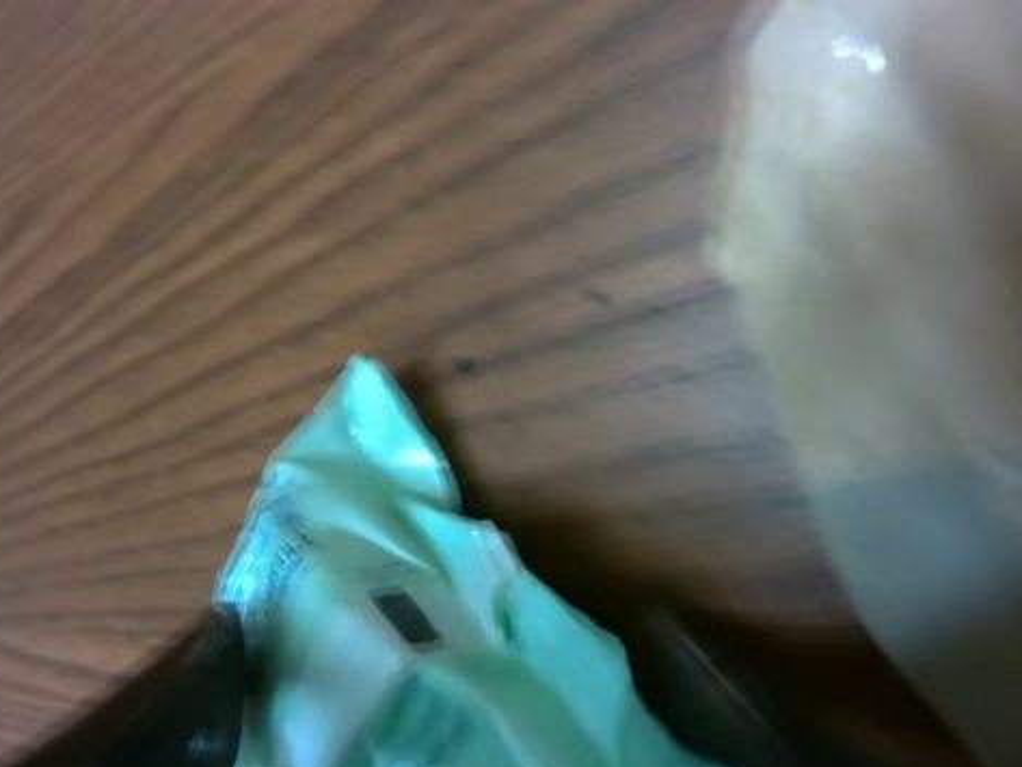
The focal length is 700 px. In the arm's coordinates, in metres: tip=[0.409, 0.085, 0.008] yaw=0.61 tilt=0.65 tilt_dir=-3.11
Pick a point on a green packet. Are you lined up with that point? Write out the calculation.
Green packet: pixel (431, 670)
Where the gripper would land if it went straight down: (443, 643)
Offset right in the image ~ 0.008 m
Offset up in the image ~ 0.004 m
Image right, in the arm's axes = (cos(yaw), sin(yaw)) = (cos(0.61), sin(0.61)) = (0.820, 0.573)
Image up, in the arm's axes = (-sin(yaw), cos(yaw)) = (-0.573, 0.820)
Move = offset right * image right + offset up * image up = 0.008 * (0.820, 0.573) + 0.004 * (-0.573, 0.820) = (0.004, 0.008) m
New position = tip + move = (0.409, 0.085) + (0.004, 0.008) = (0.413, 0.093) m
Length of the move = sqrt(0.004**2 + 0.008**2) = 0.009 m
Lined up (within 0.02 m)? 0.009 < 0.02, so yes
